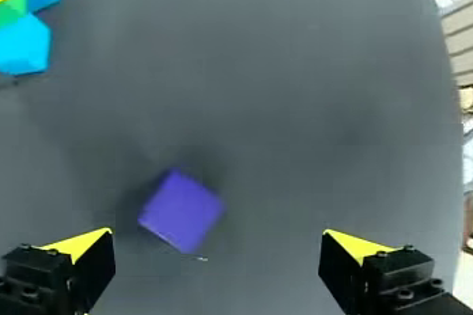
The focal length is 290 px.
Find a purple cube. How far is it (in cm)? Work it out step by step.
Pixel: (178, 212)
Edges: (154, 193), (209, 230)
Span in the image = sqrt((209 - 154)^2 + (230 - 193)^2) = 66 px
Actual span: about 3.3 cm
Depth = focal length * actual span / span in the image = 290 * 3.3 / 66 = 14.5 cm
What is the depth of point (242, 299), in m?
0.163
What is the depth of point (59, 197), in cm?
15.9
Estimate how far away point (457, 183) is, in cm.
17.7
